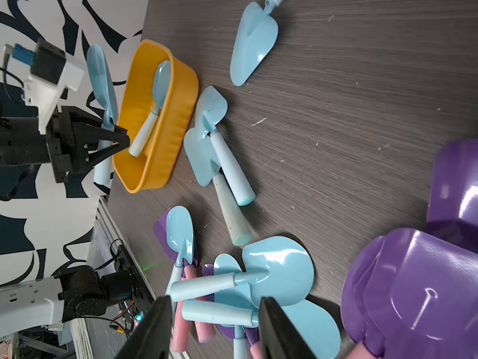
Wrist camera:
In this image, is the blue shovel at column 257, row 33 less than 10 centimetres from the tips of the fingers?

No.

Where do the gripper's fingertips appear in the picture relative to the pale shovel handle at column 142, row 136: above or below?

Below.

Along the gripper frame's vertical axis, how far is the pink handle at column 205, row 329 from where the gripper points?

Down: 22.0 centimetres.

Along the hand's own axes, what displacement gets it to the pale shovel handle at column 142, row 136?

Left: 16.3 centimetres, down: 3.7 centimetres, forward: 38.6 centimetres.

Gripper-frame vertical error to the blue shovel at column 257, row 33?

Up: 12.0 centimetres.

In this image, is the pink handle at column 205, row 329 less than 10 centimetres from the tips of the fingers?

No.

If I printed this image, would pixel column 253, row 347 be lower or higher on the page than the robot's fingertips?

Lower.

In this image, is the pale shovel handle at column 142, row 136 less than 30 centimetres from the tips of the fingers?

No.

